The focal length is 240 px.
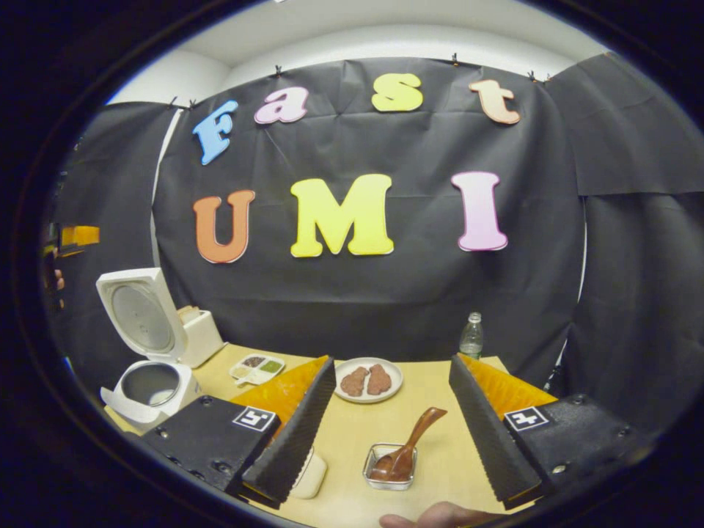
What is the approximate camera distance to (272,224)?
2.663 ft

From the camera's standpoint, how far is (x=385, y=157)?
2.456 feet

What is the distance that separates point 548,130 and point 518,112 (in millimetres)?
154

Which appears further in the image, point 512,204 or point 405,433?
point 512,204

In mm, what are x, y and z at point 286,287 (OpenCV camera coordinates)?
(-237, 92, 819)

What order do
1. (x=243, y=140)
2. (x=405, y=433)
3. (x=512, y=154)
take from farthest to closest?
(x=243, y=140)
(x=512, y=154)
(x=405, y=433)

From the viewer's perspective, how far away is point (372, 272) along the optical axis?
0.769 metres

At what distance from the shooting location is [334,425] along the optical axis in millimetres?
412

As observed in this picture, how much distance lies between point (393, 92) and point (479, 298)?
97.3cm

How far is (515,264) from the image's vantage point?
2.180 ft

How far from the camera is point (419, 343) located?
75.6 cm

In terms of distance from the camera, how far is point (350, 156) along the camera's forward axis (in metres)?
0.766

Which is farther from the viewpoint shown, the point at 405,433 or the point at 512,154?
the point at 512,154

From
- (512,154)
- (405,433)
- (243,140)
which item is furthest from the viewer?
(243,140)

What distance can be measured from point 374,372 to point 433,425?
0.829 feet

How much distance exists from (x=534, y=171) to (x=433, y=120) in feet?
1.459

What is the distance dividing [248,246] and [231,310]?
0.994 ft

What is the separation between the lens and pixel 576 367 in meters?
0.505

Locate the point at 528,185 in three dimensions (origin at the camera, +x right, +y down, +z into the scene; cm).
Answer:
(61.7, -33.1, 62.8)

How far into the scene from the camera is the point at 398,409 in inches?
17.68

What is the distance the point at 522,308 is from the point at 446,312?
0.292 m

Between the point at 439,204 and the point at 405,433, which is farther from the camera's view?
the point at 439,204

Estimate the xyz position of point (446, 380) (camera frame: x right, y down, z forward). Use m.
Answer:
(0.244, 0.362, 0.532)
